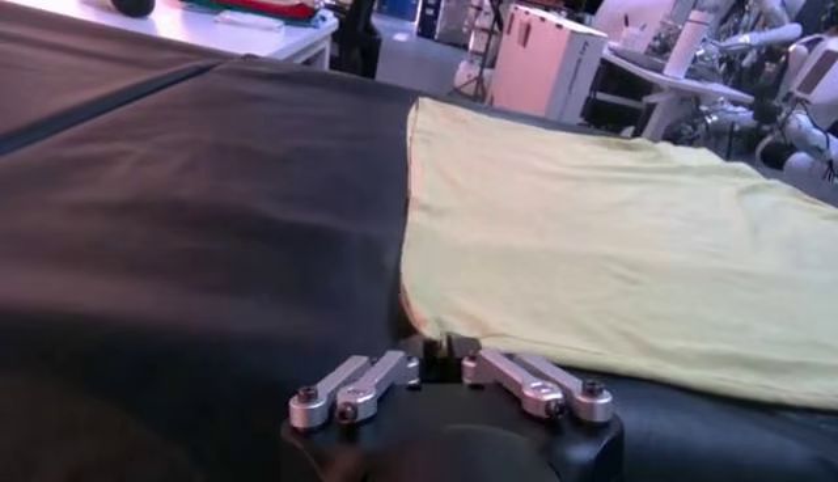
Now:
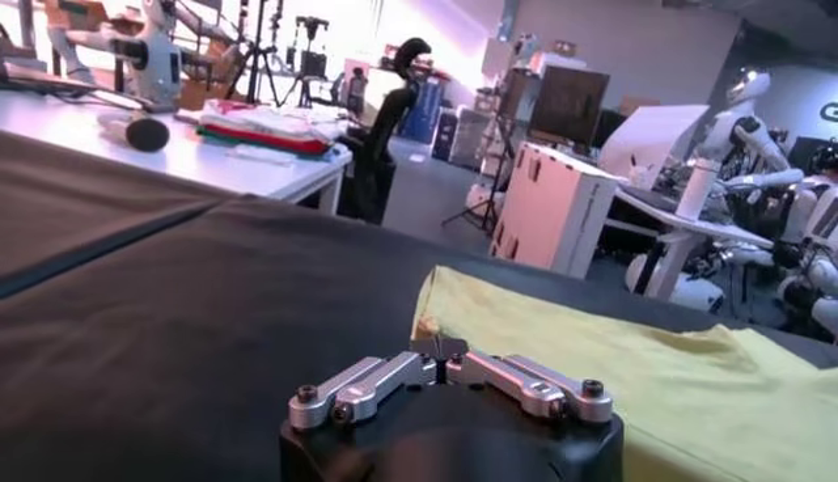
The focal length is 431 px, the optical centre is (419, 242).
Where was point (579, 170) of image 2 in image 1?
[569, 28]
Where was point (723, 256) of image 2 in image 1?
[708, 119]
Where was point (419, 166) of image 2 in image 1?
[404, 45]
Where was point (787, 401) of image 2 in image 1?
[724, 201]
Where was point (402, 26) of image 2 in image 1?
out of view
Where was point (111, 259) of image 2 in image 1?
[147, 102]
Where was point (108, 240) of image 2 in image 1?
[137, 88]
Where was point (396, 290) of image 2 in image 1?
[397, 125]
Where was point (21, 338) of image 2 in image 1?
[105, 151]
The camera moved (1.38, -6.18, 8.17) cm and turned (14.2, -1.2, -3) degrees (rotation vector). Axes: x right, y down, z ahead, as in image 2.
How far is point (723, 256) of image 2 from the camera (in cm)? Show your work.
In image 1: (708, 119)
Lens distortion: small
With the camera's turn undone = (708, 119) rotated by (-14.2, 1.2, 3) degrees = (714, 243)
Shift in y = 243 - 256 = -13 px
Pixels from centre = 243 - 242 = 1 px
Depth = (focal length * move down - pixels from centre * move ahead) / shift = (431 * (-6.18) - 1 * 8.17) / (-13) = (-2663.58 - 8.17) / (-13) = -2671.75 / (-13) = 205.5 cm
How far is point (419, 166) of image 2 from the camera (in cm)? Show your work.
In image 1: (404, 45)
Lens distortion: small
With the camera's turn undone = (404, 45) rotated by (-14.2, 1.2, 3) degrees = (421, 163)
Shift in y = 163 - 166 = -3 px, too small to triangulate
Depth ≈ 559.5 cm
